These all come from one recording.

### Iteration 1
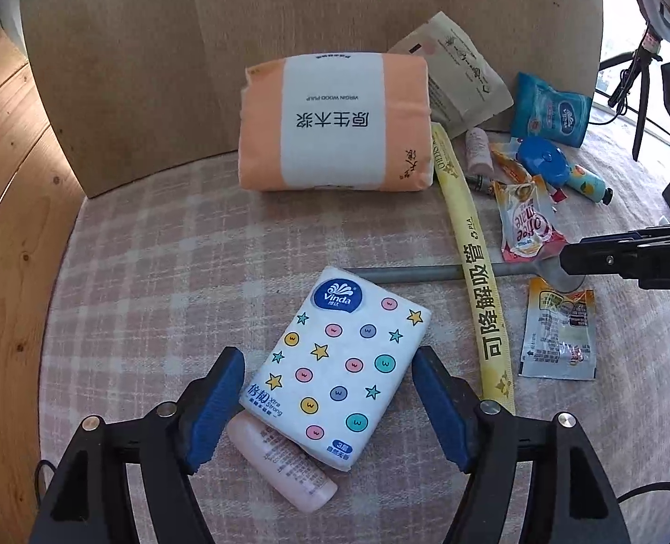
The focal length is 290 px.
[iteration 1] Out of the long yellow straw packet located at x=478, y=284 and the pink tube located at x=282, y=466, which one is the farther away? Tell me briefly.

The farther one is the long yellow straw packet.

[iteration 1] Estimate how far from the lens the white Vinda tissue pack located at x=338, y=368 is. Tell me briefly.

0.11 m, roughly.


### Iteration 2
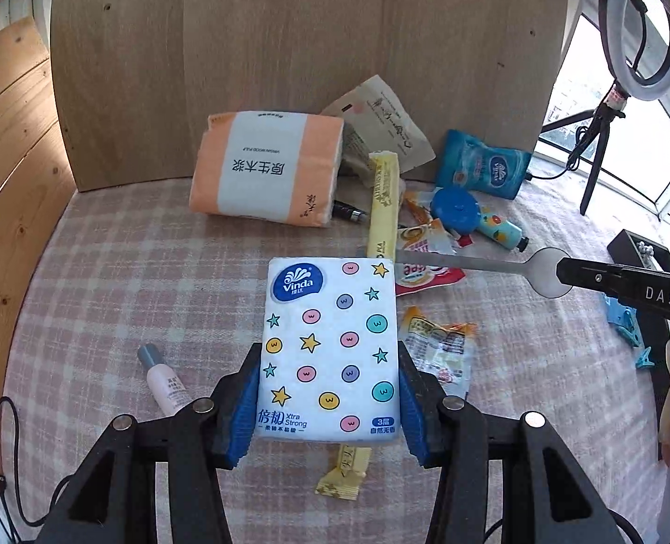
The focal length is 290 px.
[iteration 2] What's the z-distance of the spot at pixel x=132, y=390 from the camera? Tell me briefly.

The spot at pixel x=132, y=390 sits about 0.14 m away.

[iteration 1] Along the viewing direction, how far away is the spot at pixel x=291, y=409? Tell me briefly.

I'd say 0.10 m.

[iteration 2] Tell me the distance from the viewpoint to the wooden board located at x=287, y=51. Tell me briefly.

Roughly 0.18 m.

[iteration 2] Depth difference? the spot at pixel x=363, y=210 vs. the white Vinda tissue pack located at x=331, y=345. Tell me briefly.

The spot at pixel x=363, y=210 sits 0.15 m further back.

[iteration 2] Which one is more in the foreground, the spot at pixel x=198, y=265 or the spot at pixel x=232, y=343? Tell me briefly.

The spot at pixel x=232, y=343 is nearer.

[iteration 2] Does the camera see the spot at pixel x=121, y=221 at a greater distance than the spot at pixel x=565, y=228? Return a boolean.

False

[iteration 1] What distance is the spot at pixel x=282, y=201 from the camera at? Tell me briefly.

Approximately 0.18 m.

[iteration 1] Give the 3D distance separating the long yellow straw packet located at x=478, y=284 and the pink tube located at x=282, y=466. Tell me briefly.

Just about 0.12 m.

